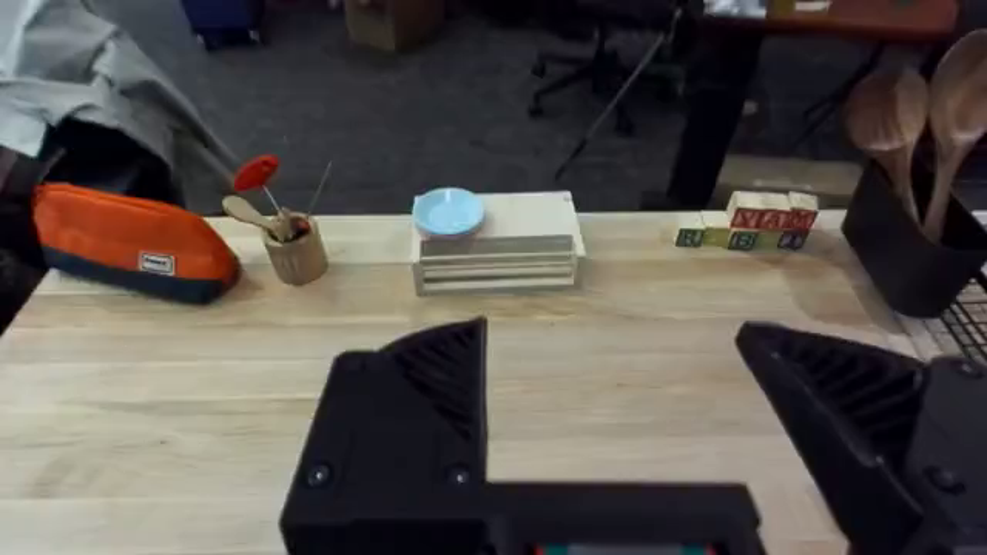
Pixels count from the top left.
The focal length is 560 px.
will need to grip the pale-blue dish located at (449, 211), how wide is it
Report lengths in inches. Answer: 3.1 inches
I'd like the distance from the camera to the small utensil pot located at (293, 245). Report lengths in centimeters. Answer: Its depth is about 60.2 centimeters.
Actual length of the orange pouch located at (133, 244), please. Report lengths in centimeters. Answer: It's 24.3 centimeters long.
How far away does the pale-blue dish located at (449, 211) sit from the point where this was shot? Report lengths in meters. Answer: The camera is 0.624 meters from the pale-blue dish located at (449, 211).
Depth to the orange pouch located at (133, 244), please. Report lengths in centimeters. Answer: Looks like 59.5 centimeters.
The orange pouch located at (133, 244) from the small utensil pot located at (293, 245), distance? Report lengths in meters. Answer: Best guess: 0.168 meters.
